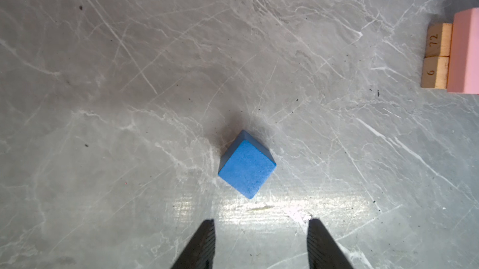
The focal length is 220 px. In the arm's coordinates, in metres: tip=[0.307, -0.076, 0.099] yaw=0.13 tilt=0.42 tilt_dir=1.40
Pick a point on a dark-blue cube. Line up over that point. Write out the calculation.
Dark-blue cube: pixel (246, 164)
Spot straight below the gripper: (248, 178)
Error right in the image ≈ -0.001 m
Error up in the image ≈ 0.010 m
Image right, in the arm's axes = (cos(yaw), sin(yaw)) = (cos(0.13), sin(0.13)) = (0.992, 0.130)
Image up, in the arm's axes = (-sin(yaw), cos(yaw)) = (-0.130, 0.992)
Move = error right × image right + error up × image up = -0.001 × (0.992, 0.130) + 0.010 × (-0.130, 0.992) = (-0.002, 0.010) m
Goal = tip + move = (0.307, -0.076) + (-0.002, 0.010) = (0.305, -0.066) m
Length of the move = √((-0.002)² + 0.010²) = 0.010 m
Lined up to begin with (within 0.02 m)? 0.010 < 0.02, so yes
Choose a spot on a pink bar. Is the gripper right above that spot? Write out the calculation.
Pink bar: pixel (477, 26)
Spot straight below the gripper: (248, 178)
Error right in the image ≈ 0.174 m
Error up in the image ≈ 0.101 m
Image right, in the arm's axes = (cos(yaw), sin(yaw)) = (cos(0.13), sin(0.13)) = (0.992, 0.130)
Image up, in the arm's axes = (-sin(yaw), cos(yaw)) = (-0.130, 0.992)
Move = error right × image right + error up × image up = 0.174 × (0.992, 0.130) + 0.101 × (-0.130, 0.992) = (0.159, 0.123) m
Goal = tip + move = (0.307, -0.076) + (0.159, 0.123) = (0.466, 0.047) m
Length of the move = √(0.159² + 0.123²) = 0.201 m
Lined up (within 0.02 m)? 0.201 ≥ 0.02, so no
